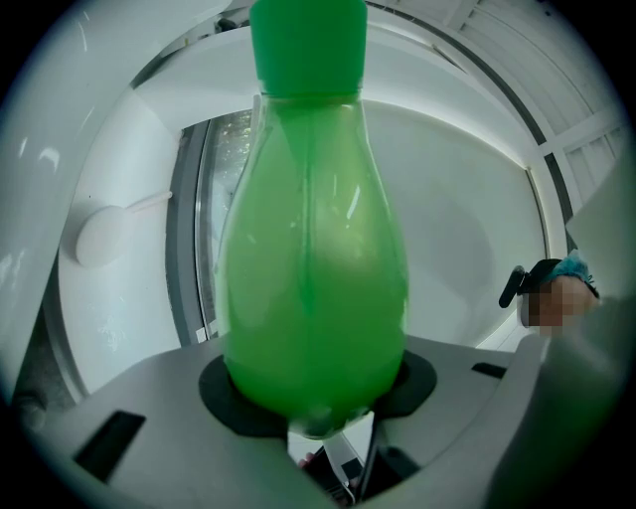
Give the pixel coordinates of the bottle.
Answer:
(313, 278)

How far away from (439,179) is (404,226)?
20.6cm

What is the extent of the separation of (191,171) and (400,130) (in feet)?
2.135

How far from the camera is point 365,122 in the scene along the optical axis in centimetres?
31.1

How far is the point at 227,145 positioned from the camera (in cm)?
52.0

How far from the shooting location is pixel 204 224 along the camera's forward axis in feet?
1.488

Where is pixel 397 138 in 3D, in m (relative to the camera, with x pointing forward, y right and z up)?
(0.317, 0.212, 0.310)

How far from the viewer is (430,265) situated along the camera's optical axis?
11.03 inches

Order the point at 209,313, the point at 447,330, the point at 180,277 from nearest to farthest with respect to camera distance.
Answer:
the point at 447,330, the point at 180,277, the point at 209,313

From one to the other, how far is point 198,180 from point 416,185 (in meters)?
0.657

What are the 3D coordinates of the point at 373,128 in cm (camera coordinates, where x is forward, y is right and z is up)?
(31.3, 14.5, 32.9)

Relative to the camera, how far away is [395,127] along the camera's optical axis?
32.3 cm

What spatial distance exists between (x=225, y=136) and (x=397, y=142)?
27.57 inches

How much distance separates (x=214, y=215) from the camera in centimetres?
51.4

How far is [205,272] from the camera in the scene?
45.0cm

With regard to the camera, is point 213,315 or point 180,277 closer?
point 180,277

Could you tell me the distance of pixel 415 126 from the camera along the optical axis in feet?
1.098

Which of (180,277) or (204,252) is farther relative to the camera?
(204,252)
